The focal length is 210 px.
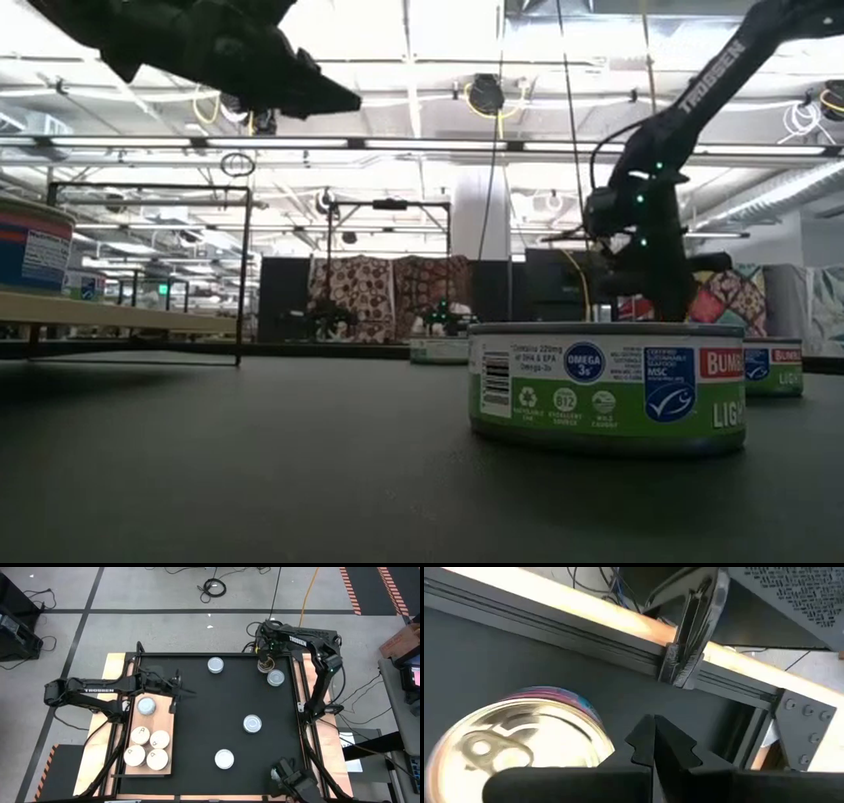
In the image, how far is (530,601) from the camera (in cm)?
10.9

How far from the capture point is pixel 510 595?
106 millimetres

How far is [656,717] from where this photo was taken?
101mm

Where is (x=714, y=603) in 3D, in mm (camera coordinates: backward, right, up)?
(-105, 39, 41)

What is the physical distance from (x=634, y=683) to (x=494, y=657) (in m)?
0.089

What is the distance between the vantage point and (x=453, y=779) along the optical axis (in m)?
0.094

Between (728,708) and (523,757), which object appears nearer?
(523,757)

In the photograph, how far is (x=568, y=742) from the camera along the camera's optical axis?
100 millimetres

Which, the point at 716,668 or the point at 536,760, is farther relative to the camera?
the point at 716,668

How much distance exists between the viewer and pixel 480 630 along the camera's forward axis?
0.397ft

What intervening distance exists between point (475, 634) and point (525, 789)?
4.83 inches

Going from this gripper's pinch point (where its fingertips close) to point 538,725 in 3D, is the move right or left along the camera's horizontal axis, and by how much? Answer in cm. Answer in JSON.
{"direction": "left", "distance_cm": 5.4}

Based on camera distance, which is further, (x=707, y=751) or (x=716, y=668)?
(x=716, y=668)

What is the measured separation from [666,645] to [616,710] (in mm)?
57

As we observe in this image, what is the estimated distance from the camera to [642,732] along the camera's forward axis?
0.266 ft

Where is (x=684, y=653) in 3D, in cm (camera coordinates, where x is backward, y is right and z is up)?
(-12.4, 2.8, 1.9)

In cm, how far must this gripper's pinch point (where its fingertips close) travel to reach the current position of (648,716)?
0.9

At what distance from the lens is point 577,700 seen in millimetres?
123

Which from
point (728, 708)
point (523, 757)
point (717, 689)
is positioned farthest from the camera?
point (728, 708)

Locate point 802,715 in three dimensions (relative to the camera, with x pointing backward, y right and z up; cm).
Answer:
(-16.6, 13.2, -2.3)

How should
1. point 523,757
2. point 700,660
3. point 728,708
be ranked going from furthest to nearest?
1. point 728,708
2. point 700,660
3. point 523,757

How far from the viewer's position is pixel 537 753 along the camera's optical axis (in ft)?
0.325

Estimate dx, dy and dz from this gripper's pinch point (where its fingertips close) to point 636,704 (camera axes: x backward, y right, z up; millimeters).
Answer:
(-45, -10, 5)

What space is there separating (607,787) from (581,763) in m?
0.075

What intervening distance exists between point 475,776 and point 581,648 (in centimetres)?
7.9

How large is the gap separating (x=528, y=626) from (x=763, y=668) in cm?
16.1

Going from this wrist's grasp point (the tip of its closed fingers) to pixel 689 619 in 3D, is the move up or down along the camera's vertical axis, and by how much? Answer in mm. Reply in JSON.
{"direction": "up", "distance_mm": 55}
